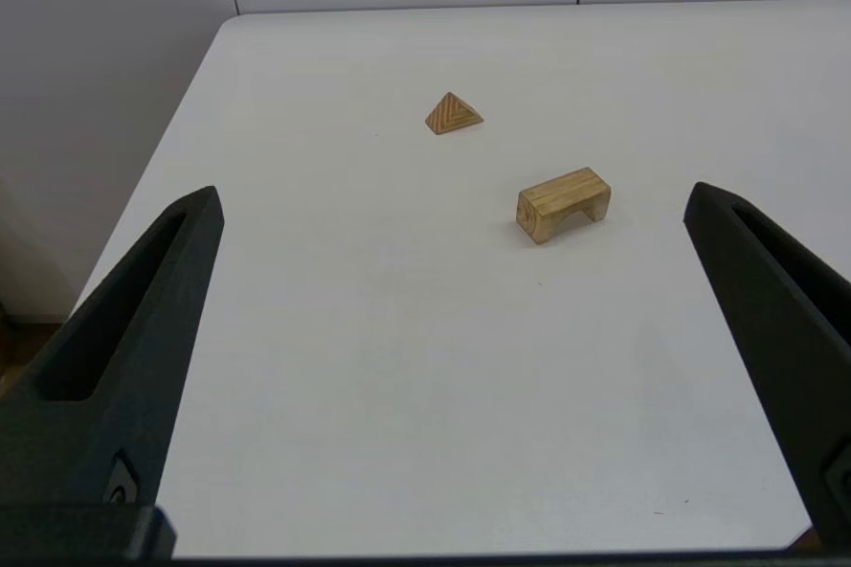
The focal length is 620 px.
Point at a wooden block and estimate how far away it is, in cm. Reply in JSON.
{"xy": [576, 192], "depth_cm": 43.6}
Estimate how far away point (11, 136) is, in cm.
86.6
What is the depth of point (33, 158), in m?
0.893
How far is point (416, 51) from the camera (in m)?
0.642
